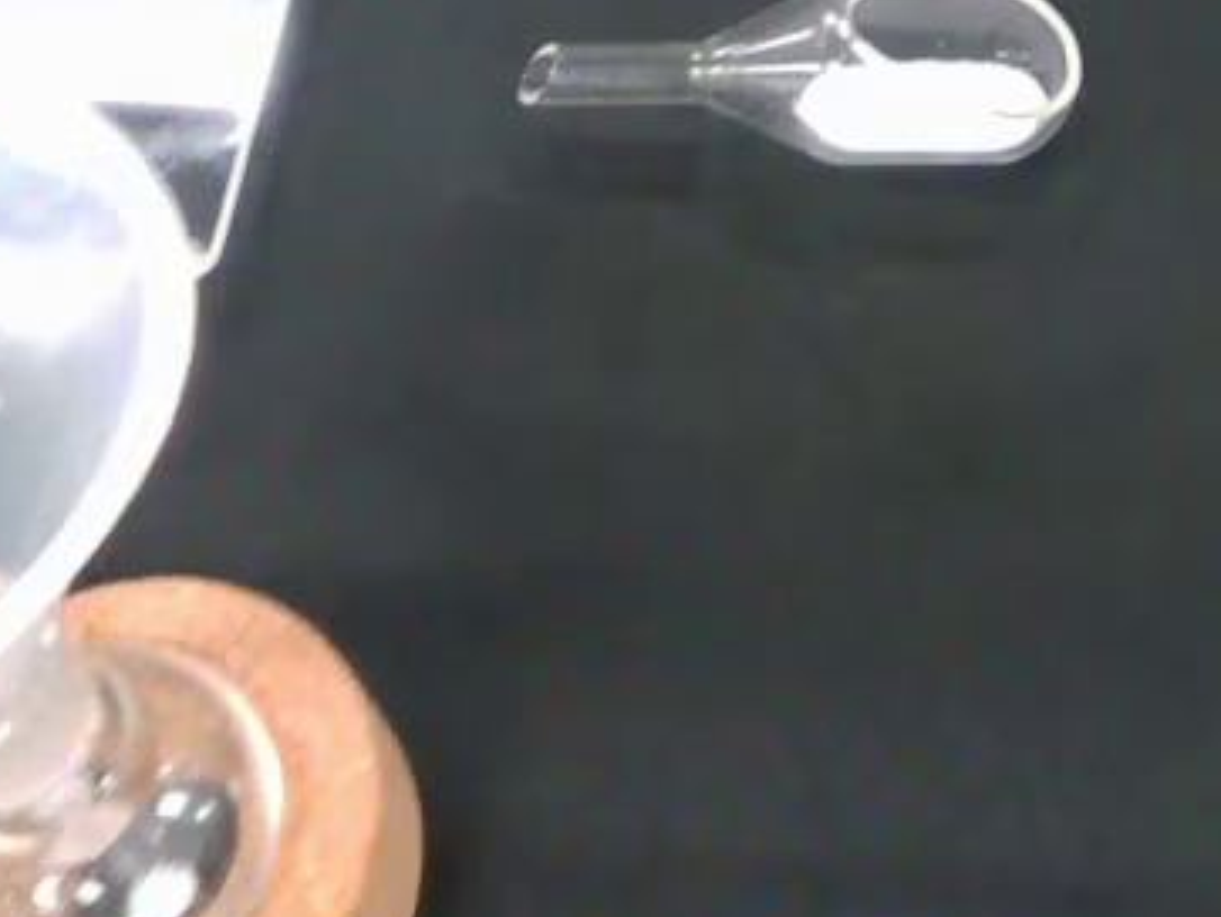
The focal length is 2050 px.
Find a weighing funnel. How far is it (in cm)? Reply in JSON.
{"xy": [919, 79], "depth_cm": 39.2}
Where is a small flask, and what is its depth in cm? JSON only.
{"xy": [59, 837], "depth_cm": 28.9}
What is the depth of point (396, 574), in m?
0.358
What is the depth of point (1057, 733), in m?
0.336
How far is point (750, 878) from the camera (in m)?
0.327
